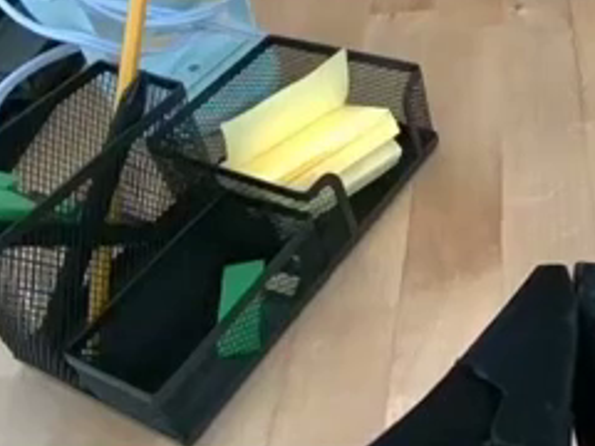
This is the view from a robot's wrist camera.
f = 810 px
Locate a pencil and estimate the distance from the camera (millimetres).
[120, 100], 365 mm
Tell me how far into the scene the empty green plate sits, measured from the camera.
I don't see an empty green plate.
